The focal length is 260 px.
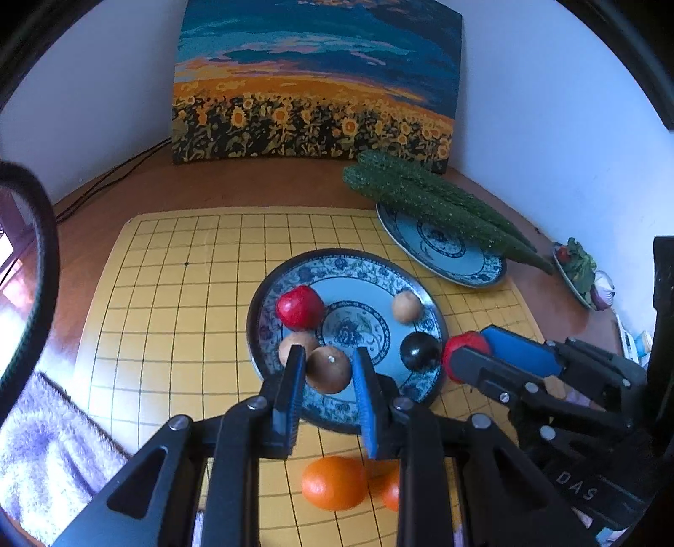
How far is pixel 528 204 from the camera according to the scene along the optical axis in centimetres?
41.5

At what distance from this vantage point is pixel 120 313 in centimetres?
15.8

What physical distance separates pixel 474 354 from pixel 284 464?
0.122 metres

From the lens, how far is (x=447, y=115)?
369 mm

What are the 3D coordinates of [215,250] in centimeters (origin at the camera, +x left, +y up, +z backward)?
(9.8, 3.3, -21.5)

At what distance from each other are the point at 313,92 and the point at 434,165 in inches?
10.42

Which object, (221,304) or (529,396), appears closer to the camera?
(529,396)

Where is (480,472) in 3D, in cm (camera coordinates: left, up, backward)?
(-4.0, -4.8, -4.4)

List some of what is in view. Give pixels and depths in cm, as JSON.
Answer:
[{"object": "plate", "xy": [261, 303], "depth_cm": 17.6}, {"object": "brown fruit", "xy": [329, 369], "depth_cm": 11.5}]

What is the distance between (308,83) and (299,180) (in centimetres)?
16.6

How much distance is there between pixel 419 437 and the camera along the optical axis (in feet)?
0.200

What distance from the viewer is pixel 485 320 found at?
223 millimetres

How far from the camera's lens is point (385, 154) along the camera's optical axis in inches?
11.04

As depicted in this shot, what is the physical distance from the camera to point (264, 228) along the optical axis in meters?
0.243

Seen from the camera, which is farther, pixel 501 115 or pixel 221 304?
pixel 501 115

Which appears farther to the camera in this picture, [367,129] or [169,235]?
[367,129]

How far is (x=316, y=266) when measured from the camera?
0.211 m

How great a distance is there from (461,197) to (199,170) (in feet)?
1.141
